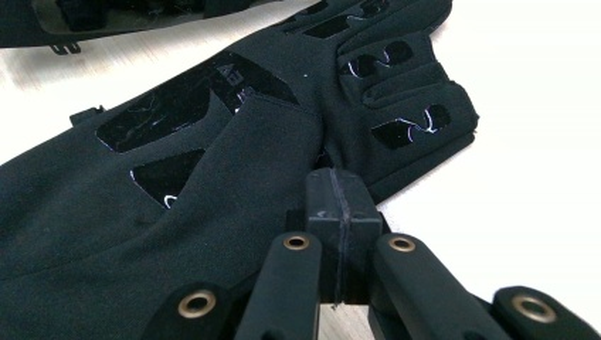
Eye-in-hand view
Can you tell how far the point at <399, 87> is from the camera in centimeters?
13.3

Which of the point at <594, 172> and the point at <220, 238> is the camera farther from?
point at <594, 172>

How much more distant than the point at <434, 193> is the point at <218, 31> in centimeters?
5.0

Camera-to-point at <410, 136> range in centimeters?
11.4

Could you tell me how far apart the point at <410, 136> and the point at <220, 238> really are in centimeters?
7.6

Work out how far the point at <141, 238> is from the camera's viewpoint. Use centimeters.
9.5

